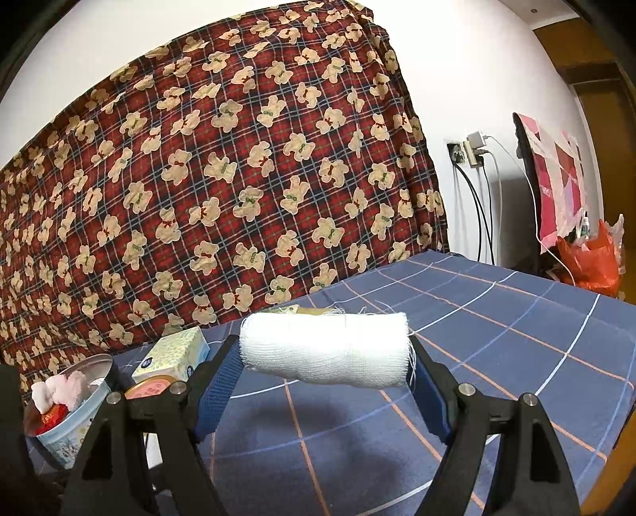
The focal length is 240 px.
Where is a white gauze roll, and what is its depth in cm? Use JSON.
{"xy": [358, 350], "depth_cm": 9.7}
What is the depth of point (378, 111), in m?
0.532
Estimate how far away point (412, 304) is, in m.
0.381
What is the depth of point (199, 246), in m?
0.474
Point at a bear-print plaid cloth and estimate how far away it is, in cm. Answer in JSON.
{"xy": [250, 165], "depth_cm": 47.3}
